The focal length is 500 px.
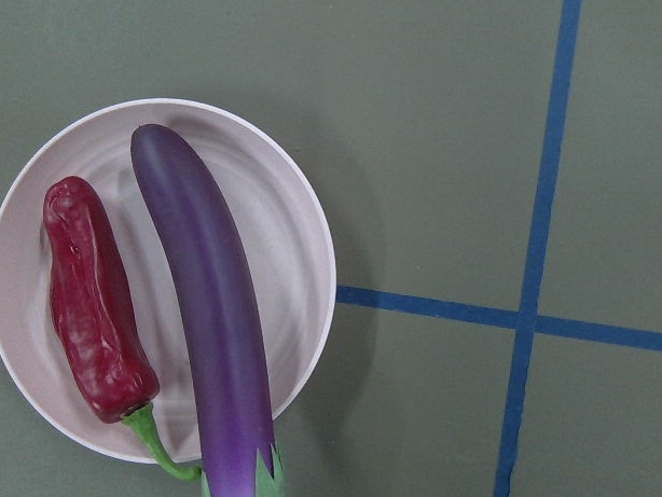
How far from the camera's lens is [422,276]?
287 mm

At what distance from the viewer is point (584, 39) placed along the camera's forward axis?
28.0cm

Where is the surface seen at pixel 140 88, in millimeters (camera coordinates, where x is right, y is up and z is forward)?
(-117, 98, 308)

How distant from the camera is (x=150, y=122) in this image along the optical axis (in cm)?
28.4

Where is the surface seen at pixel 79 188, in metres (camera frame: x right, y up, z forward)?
(-0.141, 0.034, 0.282)

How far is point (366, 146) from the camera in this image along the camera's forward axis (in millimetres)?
292

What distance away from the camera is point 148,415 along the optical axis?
0.268 metres

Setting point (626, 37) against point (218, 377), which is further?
point (626, 37)

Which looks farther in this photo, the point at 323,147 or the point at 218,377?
the point at 323,147

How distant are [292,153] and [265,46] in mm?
66

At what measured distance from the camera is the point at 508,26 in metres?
0.284

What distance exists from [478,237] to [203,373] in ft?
0.543

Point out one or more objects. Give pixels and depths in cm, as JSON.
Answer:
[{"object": "red chili pepper", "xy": [93, 314], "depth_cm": 26.8}, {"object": "purple eggplant", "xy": [211, 314], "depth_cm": 24.7}]

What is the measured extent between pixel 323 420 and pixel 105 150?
0.670ft

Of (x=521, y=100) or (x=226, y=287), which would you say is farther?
(x=521, y=100)

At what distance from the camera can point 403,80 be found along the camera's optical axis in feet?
0.952

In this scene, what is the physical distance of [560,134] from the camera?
0.280 meters

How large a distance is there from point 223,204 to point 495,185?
15.2 centimetres
